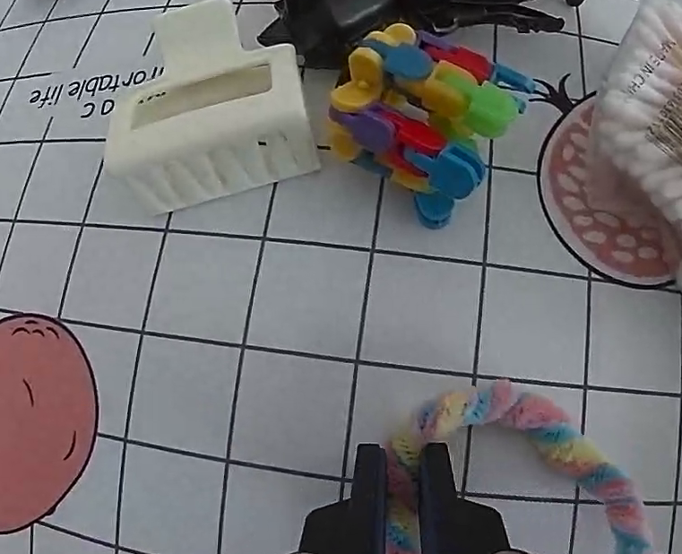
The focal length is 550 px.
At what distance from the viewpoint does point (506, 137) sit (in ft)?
0.501

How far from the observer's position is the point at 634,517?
0.375ft

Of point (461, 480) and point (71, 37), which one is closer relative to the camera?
point (461, 480)

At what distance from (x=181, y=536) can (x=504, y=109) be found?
130 millimetres

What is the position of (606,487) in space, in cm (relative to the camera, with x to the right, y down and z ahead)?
(6.6, 5.2, 11.8)

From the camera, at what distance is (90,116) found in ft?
0.554

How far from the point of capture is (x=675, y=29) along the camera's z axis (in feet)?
0.415

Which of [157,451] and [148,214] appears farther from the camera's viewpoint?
[148,214]

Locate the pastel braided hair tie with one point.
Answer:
(521, 491)

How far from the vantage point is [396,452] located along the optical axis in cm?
12.7

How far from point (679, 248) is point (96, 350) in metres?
0.160

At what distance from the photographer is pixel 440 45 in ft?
0.414

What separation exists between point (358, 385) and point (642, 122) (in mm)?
97

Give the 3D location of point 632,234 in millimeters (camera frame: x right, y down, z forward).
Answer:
(82, -13, 140)

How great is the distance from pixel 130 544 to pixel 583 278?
142 mm

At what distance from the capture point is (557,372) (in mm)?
131

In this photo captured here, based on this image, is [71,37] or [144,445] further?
[71,37]

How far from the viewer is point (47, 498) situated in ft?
0.432
